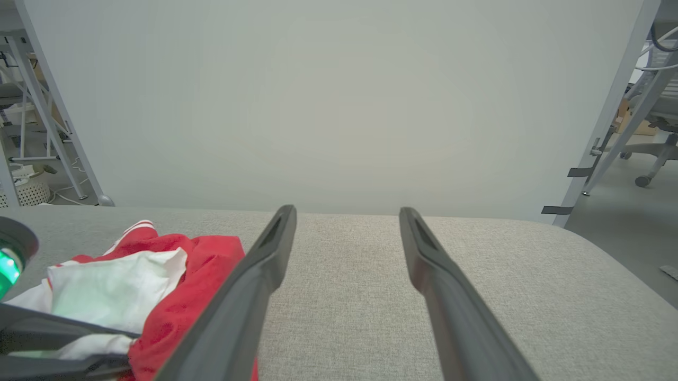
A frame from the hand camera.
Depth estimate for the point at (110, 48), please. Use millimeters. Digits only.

527

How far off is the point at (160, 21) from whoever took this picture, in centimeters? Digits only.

49.1

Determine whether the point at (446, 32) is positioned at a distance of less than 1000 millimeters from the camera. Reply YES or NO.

YES

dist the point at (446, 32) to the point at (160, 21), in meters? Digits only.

0.533

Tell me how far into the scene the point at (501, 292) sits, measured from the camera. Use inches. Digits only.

10.2

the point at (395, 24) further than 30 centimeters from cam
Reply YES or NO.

YES

